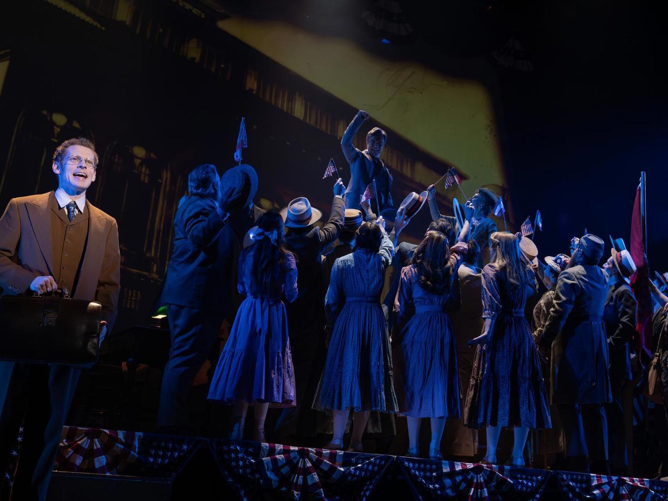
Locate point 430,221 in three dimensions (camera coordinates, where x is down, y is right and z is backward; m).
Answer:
(-0.41, 1.36, -9.44)

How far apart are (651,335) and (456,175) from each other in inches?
135

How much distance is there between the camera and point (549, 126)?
997 centimetres

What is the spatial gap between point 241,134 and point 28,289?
124 inches

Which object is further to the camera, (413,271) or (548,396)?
(548,396)

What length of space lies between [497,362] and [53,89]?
4809 millimetres

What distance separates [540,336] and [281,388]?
245 centimetres

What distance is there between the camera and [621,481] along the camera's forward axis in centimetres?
521

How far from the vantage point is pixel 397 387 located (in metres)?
5.17

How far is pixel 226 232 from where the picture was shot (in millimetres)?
5240

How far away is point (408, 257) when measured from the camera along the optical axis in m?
5.83

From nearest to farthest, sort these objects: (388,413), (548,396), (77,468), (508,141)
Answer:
(77,468) < (388,413) < (548,396) < (508,141)

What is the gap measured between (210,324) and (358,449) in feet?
4.64

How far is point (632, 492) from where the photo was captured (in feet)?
17.0

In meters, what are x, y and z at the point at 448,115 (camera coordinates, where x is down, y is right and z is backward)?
(-1.92, 1.62, -9.49)

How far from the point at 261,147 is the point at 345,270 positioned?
306 cm

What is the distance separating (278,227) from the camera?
5.00 metres

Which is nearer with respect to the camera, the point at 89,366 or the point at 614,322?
the point at 89,366

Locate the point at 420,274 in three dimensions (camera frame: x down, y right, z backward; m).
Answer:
(0.18, 0.67, -5.15)

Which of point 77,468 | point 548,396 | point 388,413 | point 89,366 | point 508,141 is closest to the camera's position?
point 89,366

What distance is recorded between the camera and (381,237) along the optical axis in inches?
204

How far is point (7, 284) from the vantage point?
3.52m

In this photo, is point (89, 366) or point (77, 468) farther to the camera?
point (77, 468)
